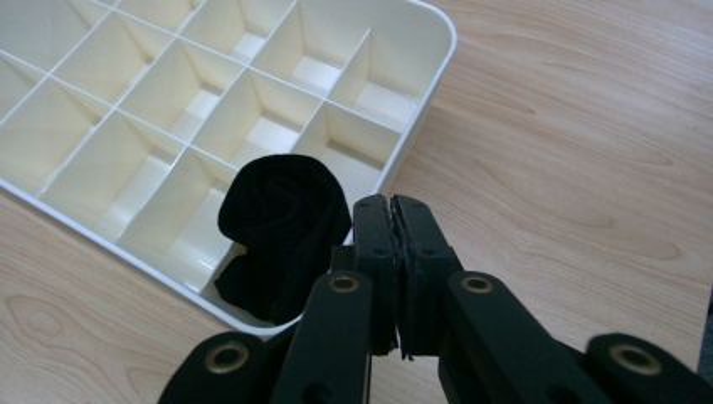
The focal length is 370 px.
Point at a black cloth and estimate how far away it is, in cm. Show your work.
Position in the image: (283, 214)
Opposite edges: (240, 306), (314, 159)
Span in pixels = sqrt((314 - 240)^2 + (306 - 159)^2) = 165 px
True span ≈ 8.3 cm
Distance from the camera = focal length * true span / span in pixels = 370 * 8.3 / 165 = 18.6 cm
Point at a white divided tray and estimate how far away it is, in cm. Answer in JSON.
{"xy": [158, 90], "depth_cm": 25.3}
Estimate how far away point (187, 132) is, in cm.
27.5
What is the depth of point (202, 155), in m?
0.219
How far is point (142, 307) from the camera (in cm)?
23.1
